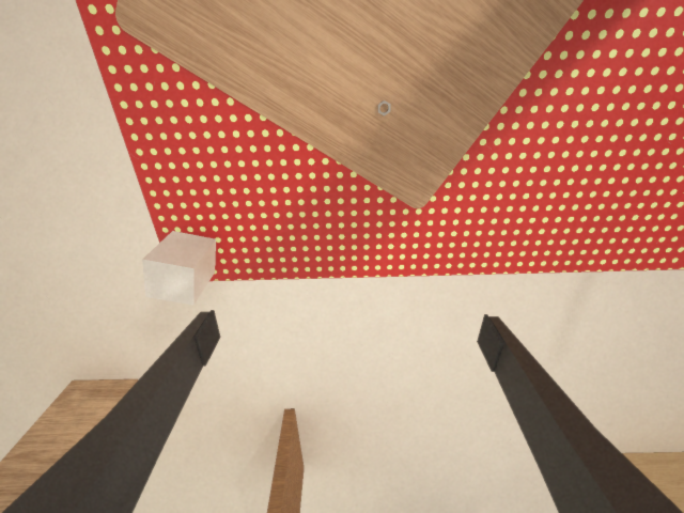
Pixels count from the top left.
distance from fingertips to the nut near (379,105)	196 mm
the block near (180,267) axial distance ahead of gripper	133 mm
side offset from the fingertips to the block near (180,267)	left 140 mm
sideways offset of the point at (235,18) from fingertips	left 82 mm
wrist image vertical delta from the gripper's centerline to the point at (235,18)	up 119 mm
